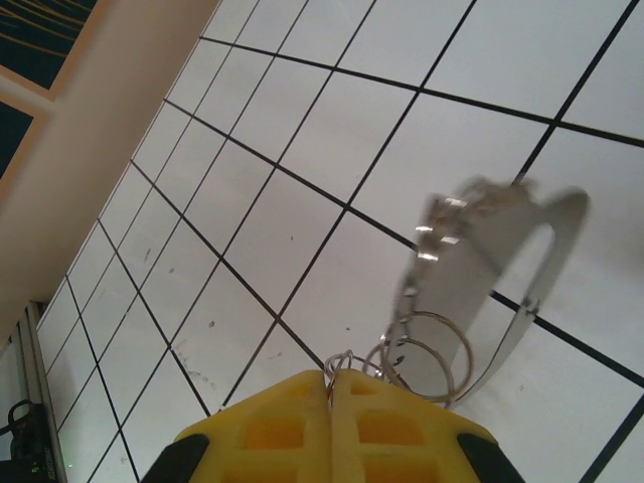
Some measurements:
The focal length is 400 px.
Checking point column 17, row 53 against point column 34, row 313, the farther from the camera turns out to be point column 34, row 313.
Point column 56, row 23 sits 517 mm from the camera.
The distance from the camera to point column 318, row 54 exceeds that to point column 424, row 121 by 98 mm.
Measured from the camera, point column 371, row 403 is 74 mm away.
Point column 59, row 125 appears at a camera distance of 565 mm.
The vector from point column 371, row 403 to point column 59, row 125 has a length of 657 mm.
